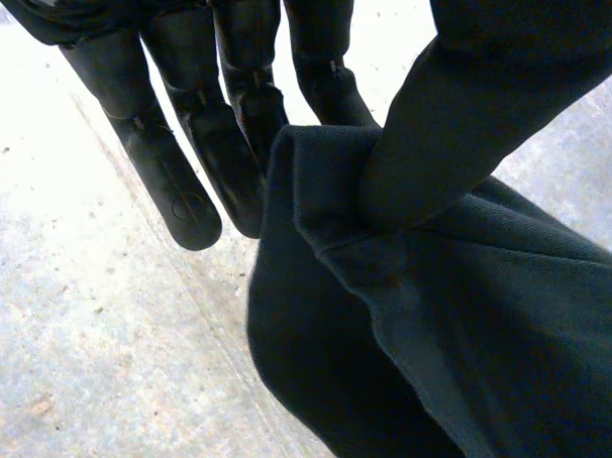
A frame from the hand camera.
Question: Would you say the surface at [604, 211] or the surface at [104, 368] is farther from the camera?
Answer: The surface at [604, 211].

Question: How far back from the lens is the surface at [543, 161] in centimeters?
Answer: 96.7 centimeters.

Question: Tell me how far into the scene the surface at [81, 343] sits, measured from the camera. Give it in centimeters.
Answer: 55.9 centimeters.

